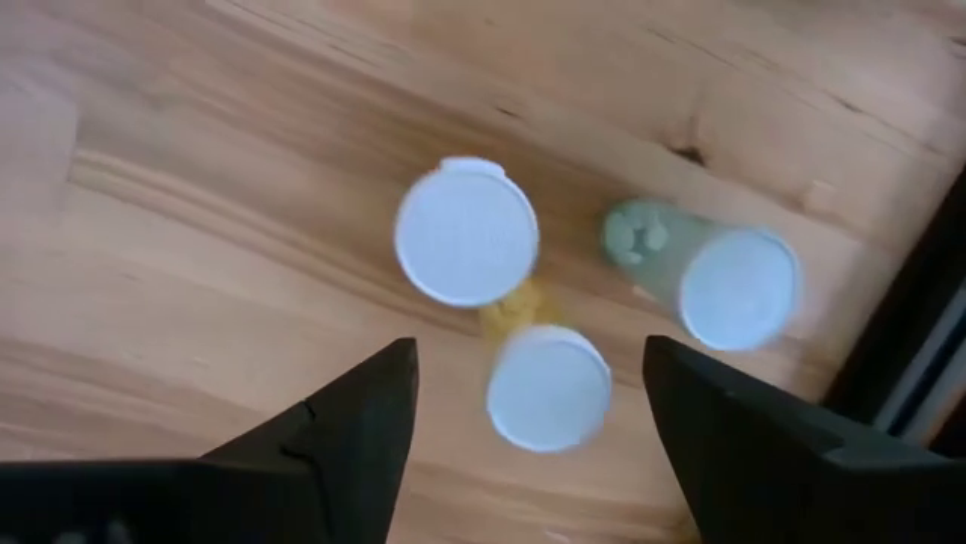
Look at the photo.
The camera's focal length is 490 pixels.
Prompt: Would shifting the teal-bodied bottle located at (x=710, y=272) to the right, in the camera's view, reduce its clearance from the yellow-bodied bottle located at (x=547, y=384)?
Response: no

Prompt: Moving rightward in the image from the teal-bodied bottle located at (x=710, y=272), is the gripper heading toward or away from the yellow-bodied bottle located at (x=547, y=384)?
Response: away from

